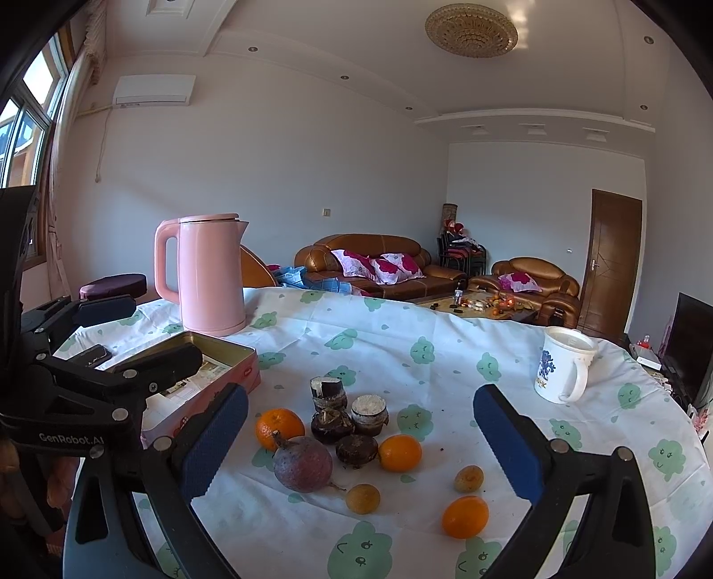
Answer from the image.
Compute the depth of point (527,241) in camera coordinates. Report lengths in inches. Approximately 140.7 in.
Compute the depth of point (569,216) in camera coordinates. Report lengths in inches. Approximately 118.6 in.
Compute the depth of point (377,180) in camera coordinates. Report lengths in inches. Approximately 134.3 in.
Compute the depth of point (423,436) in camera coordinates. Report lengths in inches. Approximately 10.6 in.
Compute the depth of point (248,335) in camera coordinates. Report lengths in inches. Approximately 19.3 in.
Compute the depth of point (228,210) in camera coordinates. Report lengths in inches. Approximately 90.4 in.
